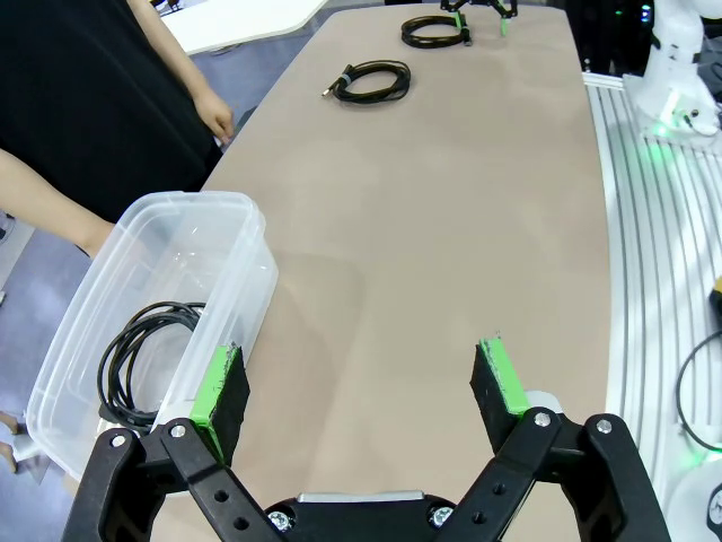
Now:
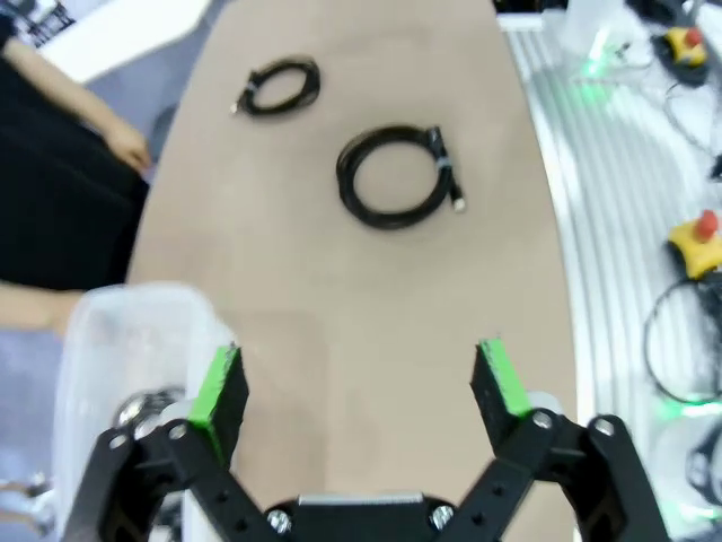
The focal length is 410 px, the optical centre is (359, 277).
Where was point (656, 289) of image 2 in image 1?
[695, 336]
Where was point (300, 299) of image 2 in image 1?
[349, 253]
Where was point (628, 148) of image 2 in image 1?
[686, 204]
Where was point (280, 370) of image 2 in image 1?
[311, 312]
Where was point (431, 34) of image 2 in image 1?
[517, 65]
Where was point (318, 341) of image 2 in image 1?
[356, 292]
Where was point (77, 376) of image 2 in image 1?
[110, 267]
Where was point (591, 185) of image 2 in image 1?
[646, 229]
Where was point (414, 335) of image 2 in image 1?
[452, 304]
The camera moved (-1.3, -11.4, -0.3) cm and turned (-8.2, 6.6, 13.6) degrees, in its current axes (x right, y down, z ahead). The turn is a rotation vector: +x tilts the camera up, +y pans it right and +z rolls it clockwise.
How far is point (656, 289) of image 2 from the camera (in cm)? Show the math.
Same point in image 1: (695, 336)
Lens distortion: too large to triangulate
Estimated depth ≈ 51.4 cm
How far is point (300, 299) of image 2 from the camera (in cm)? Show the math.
Same point in image 1: (349, 253)
Lens distortion: small
Without the rotation = (349, 253) rotated by (8.2, -6.6, -13.6) degrees = (289, 202)
Disparity in y = 202 − 299 = -97 px
Pixels from centre = 202 − 277 = -75 px
Depth = (focal length × move down − pixels from centre × move ahead) / disparity = (410 × (-11.4) − (-75) × (-0.3)) / (-97) = (-4674 − 22.5) / (-97) = -4696.5 / (-97) = 48.4 cm
